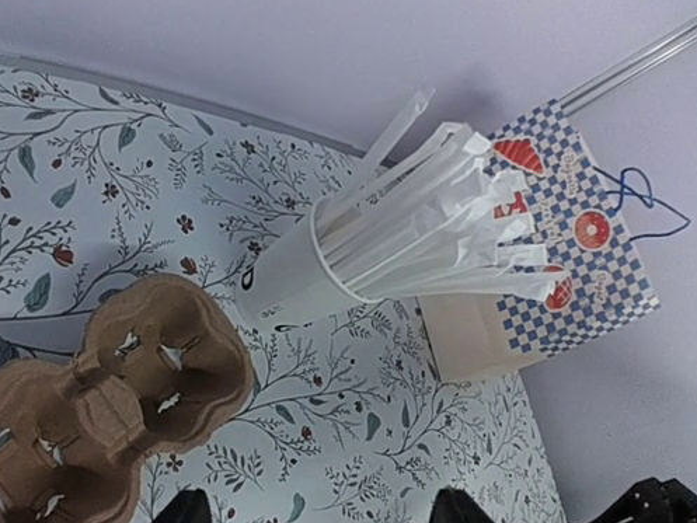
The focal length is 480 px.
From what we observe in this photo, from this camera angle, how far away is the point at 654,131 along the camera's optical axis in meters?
0.711

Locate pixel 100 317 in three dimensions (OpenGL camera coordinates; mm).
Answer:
(-142, -32, -248)

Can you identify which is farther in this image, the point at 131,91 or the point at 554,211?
the point at 554,211

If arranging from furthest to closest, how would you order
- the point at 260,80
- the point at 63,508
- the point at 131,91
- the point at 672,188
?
the point at 672,188 → the point at 260,80 → the point at 131,91 → the point at 63,508

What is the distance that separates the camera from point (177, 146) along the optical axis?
1.363 feet

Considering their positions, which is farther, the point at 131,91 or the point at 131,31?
the point at 131,91

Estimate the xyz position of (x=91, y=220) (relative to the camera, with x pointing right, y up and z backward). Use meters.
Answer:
(-0.188, 0.031, -0.315)

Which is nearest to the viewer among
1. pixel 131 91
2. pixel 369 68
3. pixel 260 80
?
pixel 131 91

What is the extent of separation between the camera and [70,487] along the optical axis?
220mm

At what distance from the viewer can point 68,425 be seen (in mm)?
218

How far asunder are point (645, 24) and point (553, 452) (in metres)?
0.768

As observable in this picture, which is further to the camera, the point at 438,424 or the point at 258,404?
the point at 438,424

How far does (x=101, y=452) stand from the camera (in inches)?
8.73

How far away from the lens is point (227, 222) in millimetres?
425

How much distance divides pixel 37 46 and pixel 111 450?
13.39 inches

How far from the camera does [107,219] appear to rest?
0.326 m

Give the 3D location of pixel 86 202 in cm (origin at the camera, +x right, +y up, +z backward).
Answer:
(-19.4, 4.5, -31.7)

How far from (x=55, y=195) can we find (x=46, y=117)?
0.075m

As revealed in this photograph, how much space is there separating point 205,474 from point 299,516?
90mm

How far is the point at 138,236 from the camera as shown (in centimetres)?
34.2

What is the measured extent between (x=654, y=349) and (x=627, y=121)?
1.325 feet

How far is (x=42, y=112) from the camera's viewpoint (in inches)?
12.34

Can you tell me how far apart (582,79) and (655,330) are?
45.2 cm
